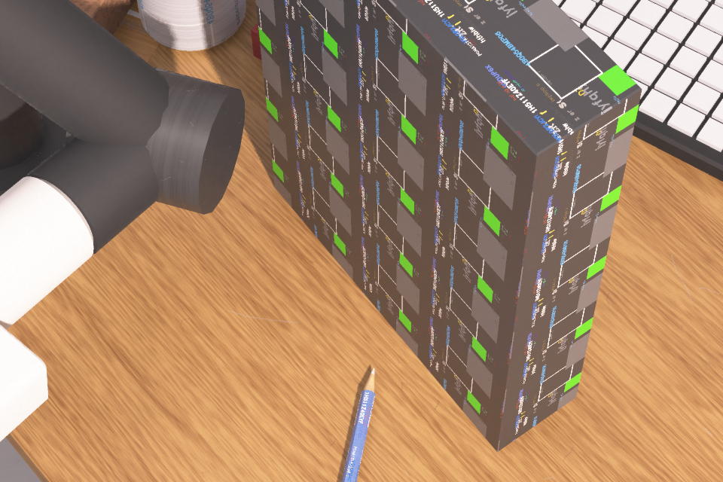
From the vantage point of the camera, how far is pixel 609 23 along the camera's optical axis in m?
1.04

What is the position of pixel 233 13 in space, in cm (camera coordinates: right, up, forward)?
(-7.7, 13.8, 104.4)

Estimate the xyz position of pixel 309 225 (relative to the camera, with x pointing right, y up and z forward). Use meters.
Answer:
(-0.029, 0.009, 0.986)

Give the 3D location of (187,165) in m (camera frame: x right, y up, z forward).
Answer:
(-0.087, 0.038, 0.863)

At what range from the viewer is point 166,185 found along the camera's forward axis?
87.3 centimetres

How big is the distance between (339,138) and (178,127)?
0.265ft

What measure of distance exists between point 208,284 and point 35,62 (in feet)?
0.69

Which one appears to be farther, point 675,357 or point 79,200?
point 675,357

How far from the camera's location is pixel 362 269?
3.103ft

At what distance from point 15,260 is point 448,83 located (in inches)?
9.48

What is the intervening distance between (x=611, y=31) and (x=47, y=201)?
1.250 ft

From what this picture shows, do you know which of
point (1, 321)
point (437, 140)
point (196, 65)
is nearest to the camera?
point (437, 140)

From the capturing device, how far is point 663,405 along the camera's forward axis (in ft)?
3.05

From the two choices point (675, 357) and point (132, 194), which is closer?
point (132, 194)

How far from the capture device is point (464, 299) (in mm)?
834

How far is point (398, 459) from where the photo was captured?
917 mm

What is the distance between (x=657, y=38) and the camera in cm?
103.8

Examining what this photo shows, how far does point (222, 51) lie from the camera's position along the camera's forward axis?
105.8 cm

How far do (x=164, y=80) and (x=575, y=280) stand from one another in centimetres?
23.4

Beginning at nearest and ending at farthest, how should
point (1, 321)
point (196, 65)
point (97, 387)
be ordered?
point (1, 321) → point (97, 387) → point (196, 65)

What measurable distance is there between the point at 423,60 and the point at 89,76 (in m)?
0.19

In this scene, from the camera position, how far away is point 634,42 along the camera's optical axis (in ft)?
3.40
